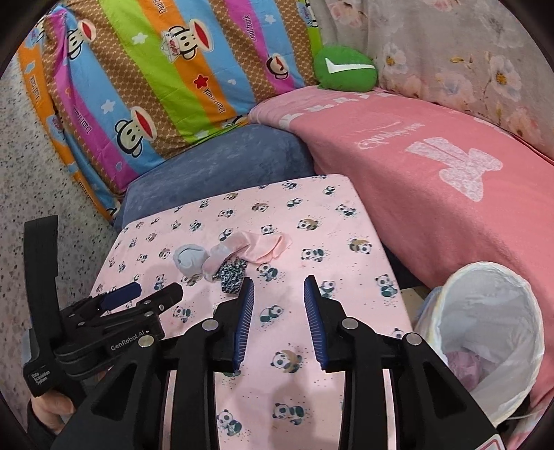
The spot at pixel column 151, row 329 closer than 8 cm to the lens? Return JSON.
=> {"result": false}
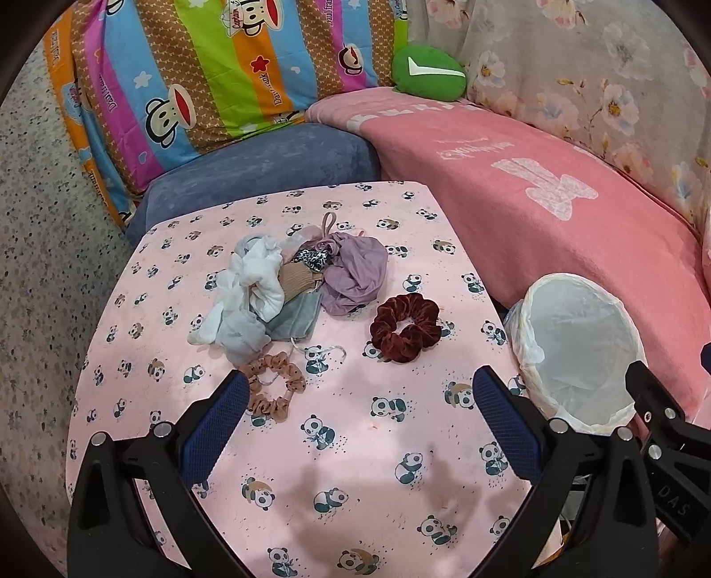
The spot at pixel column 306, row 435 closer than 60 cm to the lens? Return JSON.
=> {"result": true}
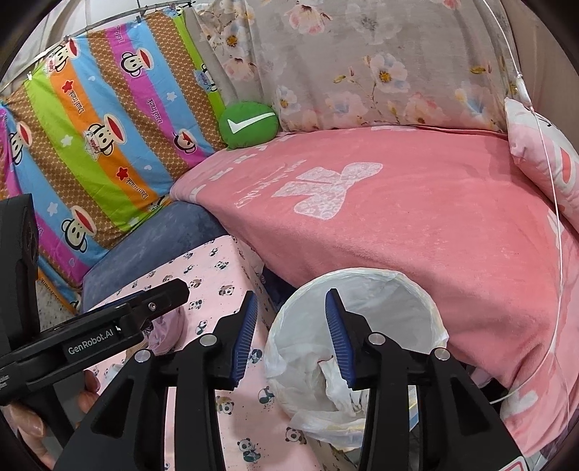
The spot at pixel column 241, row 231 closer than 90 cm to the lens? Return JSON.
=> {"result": true}
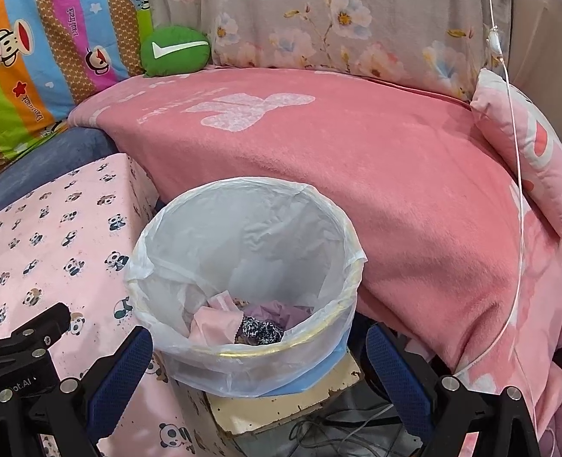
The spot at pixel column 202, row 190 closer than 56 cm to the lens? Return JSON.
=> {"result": true}
